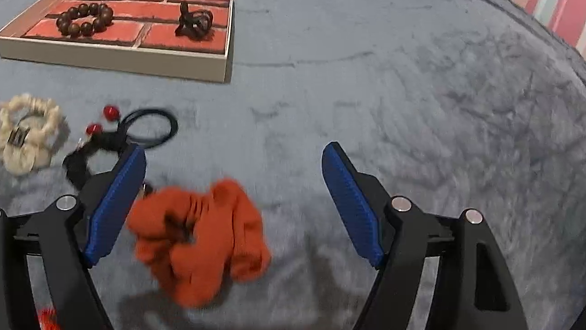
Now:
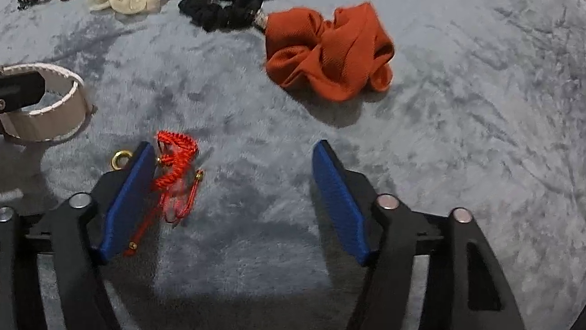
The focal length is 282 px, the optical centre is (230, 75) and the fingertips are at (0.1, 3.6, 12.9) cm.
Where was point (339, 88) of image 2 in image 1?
[192, 294]
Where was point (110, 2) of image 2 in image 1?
[4, 156]
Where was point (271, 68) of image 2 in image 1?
[138, 257]
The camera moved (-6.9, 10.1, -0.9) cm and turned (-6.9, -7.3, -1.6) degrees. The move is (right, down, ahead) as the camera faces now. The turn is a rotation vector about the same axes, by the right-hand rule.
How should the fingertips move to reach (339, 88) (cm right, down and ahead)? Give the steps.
Same point in image 1: (192, 294)
Lens distortion: too large to triangulate
Depth ≈ 14.7 cm
Right of the camera ≈ 6.0 cm
Down from the camera ≈ 0.7 cm
Offset = (right, down, depth) - fingertips = (6.0, 0.7, 14.7) - (0.1, 3.6, 12.9) = (5.9, -2.9, 1.8) cm
Between the fingers? no
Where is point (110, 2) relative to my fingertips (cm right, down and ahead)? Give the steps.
Same point in image 1: (4, 156)
Lens distortion: too large to triangulate
Depth ≈ 20.9 cm
Right of the camera ≈ -9.8 cm
Down from the camera ≈ -5.9 cm
Offset = (right, down, depth) - fingertips = (-9.8, -5.9, 20.9) - (0.1, 3.6, 12.9) = (-9.9, -9.5, 8.0) cm
Between the fingers? no
